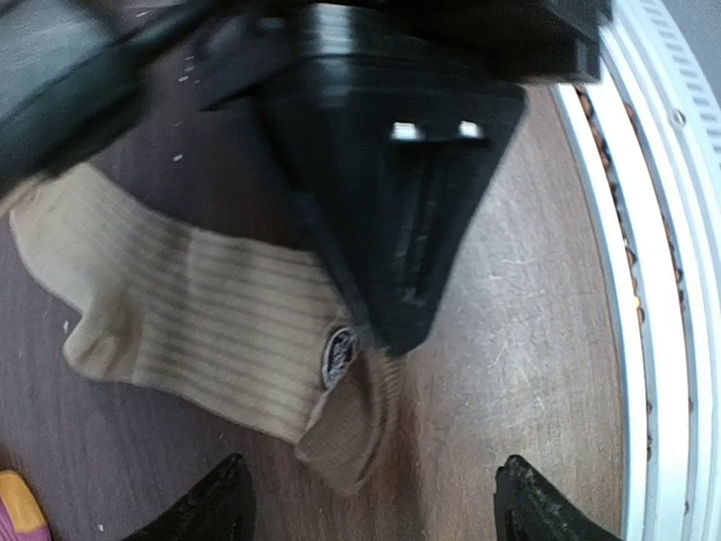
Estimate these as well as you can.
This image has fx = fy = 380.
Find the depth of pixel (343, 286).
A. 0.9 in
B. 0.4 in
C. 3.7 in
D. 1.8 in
C
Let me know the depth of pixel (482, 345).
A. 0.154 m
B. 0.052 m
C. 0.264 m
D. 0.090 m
A
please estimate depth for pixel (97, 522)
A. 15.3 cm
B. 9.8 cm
A
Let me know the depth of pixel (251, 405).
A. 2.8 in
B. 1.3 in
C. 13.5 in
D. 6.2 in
D
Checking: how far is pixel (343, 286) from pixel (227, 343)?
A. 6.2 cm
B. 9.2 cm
B
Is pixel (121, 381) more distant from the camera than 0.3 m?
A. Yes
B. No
B
